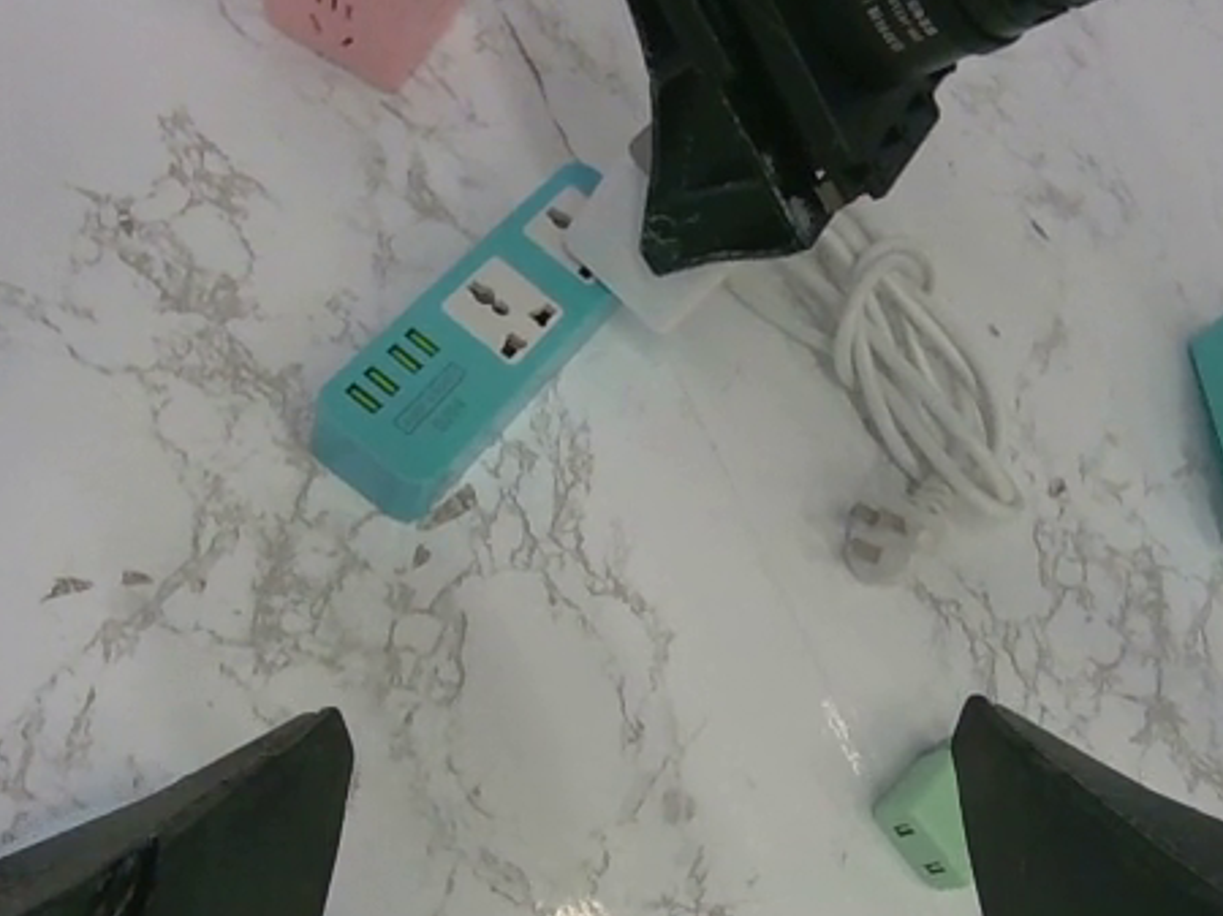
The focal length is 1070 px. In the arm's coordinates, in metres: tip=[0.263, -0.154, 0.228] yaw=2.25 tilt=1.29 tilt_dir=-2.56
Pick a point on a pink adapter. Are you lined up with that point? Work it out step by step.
Pink adapter: pixel (368, 6)
Where the gripper would land if lowered vertically: (436, 911)
Offset right in the image ≈ -0.059 m
Offset up in the image ≈ 0.325 m
Image right, in the arm's axes = (cos(yaw), sin(yaw)) = (cos(2.25), sin(2.25)) = (-0.628, 0.778)
Image up, in the arm's axes = (-sin(yaw), cos(yaw)) = (-0.778, -0.628)
Move = offset right * image right + offset up * image up = -0.059 * (-0.628, 0.778) + 0.325 * (-0.778, -0.628) = (-0.216, -0.250) m
Target = tip + move = (0.263, -0.154) + (-0.216, -0.250) = (0.047, -0.404) m
Length of the move = sqrt((-0.216)^2 + (-0.250)^2) = 0.330 m
Lined up (within 0.02 m)? 0.330 >= 0.02, so no
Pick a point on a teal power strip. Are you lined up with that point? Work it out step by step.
Teal power strip: pixel (441, 381)
Where the gripper would land if lowered vertically: (436, 911)
Offset right in the image ≈ -0.017 m
Offset up in the image ≈ 0.172 m
Image right, in the arm's axes = (cos(yaw), sin(yaw)) = (cos(2.25), sin(2.25)) = (-0.628, 0.778)
Image up, in the arm's axes = (-sin(yaw), cos(yaw)) = (-0.778, -0.628)
Move = offset right * image right + offset up * image up = -0.017 * (-0.628, 0.778) + 0.172 * (-0.778, -0.628) = (-0.123, -0.121) m
Target = tip + move = (0.263, -0.154) + (-0.123, -0.121) = (0.140, -0.275) m
Length of the move = sqrt((-0.123)^2 + (-0.121)^2) = 0.173 m
Lined up (within 0.02 m)? 0.173 >= 0.02, so no
